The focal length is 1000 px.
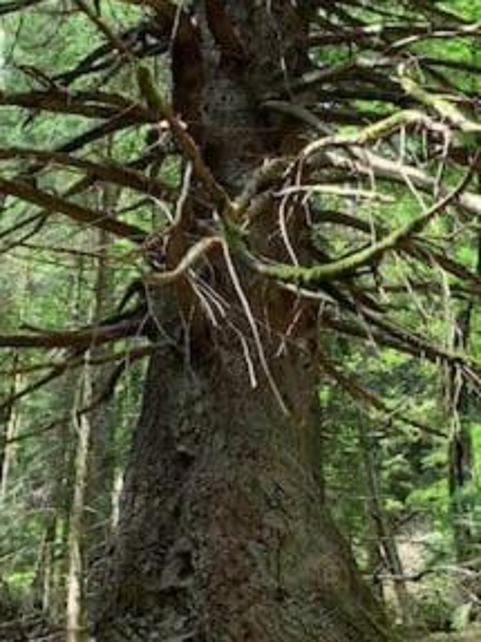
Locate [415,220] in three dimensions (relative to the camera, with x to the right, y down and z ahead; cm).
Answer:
(50, -28, 284)

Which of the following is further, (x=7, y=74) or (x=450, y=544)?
(x=450, y=544)

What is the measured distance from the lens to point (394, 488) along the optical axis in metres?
24.8

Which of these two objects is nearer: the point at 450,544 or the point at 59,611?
the point at 450,544

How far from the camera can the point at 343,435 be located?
1598cm

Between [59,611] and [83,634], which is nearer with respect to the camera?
[83,634]

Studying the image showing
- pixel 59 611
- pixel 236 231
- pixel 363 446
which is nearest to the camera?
pixel 236 231

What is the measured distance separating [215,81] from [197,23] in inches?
12.0

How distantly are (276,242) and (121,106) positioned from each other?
1.02m

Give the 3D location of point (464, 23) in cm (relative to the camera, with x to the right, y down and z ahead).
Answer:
(110, -144, 497)

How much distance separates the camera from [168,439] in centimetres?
509

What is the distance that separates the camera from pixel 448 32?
461 cm

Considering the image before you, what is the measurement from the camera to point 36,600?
18.6 meters

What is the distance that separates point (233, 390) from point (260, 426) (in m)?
0.23

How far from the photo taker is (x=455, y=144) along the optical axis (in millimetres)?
3759

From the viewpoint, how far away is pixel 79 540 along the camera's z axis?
1151 cm

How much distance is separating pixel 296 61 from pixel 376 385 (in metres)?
13.6

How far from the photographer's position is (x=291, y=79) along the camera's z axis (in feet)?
17.7

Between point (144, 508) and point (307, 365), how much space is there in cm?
118

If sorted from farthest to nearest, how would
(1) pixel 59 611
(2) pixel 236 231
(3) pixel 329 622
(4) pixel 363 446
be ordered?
(1) pixel 59 611 → (4) pixel 363 446 → (3) pixel 329 622 → (2) pixel 236 231

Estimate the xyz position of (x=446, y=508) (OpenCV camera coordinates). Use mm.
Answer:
(3091, 2826, 14669)

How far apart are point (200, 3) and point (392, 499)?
59.1ft

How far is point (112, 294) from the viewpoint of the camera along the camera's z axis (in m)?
13.1
